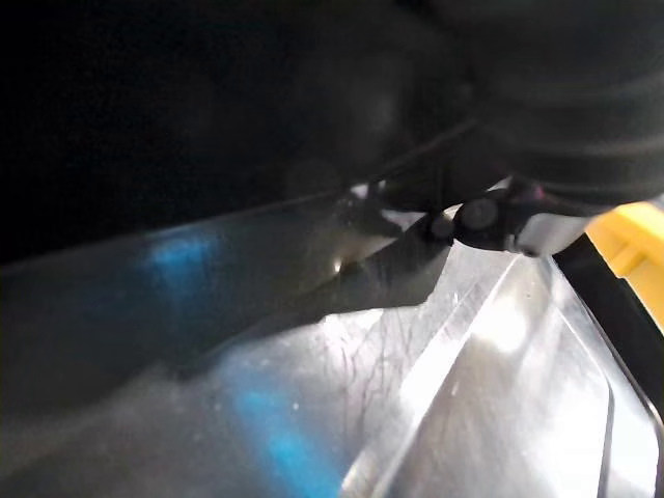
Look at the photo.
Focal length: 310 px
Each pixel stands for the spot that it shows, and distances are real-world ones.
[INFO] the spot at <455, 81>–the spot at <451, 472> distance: 3.9 inches.
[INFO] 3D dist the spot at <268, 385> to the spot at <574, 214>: 2.9 inches.
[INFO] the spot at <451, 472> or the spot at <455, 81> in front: The spot at <455, 81>.
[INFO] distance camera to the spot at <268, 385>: 2.8 inches.
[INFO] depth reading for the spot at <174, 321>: 2.6 inches.
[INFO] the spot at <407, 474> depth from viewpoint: 3.2 inches.
